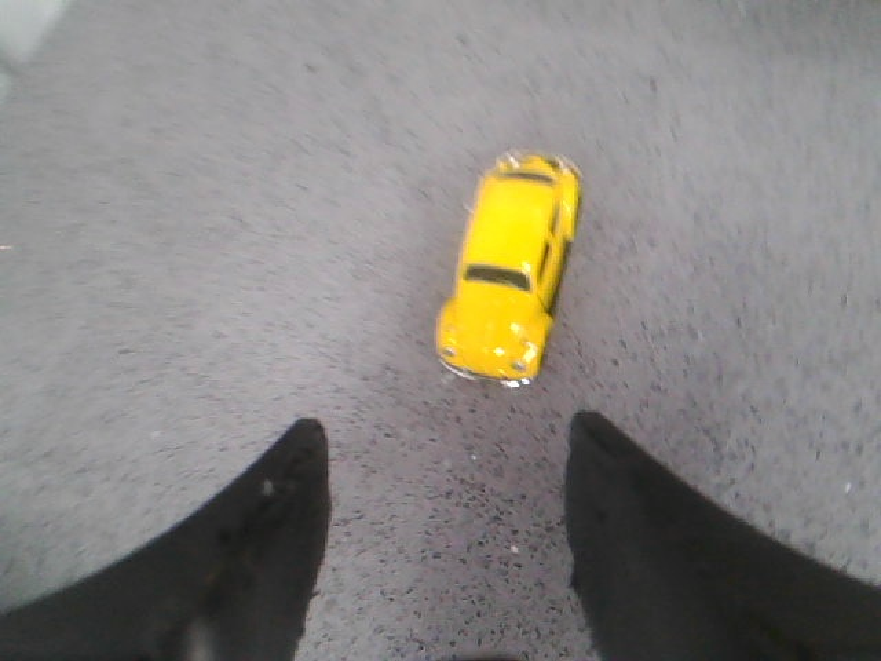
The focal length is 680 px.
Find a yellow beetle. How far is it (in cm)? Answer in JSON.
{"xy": [497, 317], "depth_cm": 28.6}
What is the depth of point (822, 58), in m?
0.331
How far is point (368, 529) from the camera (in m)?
0.297
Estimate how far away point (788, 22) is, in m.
0.342
